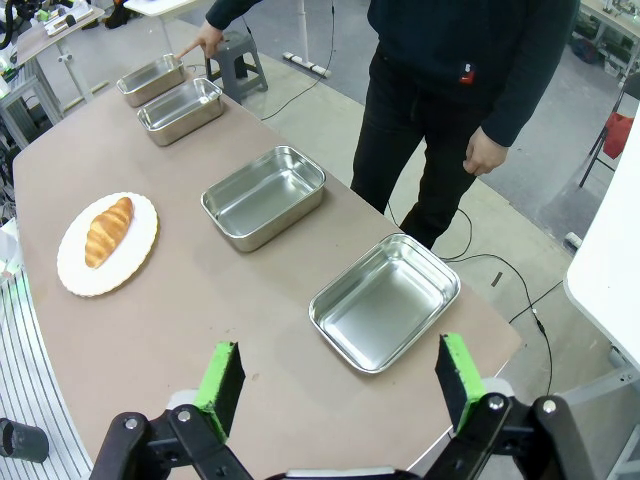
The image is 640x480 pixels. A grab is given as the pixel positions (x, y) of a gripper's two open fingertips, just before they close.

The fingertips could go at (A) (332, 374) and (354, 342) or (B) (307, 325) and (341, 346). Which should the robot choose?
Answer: A

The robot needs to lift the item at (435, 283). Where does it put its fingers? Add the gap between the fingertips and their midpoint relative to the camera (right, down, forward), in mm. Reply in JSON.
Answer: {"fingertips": [[419, 318], [434, 335]], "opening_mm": 30, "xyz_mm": [142, 107, 462]}

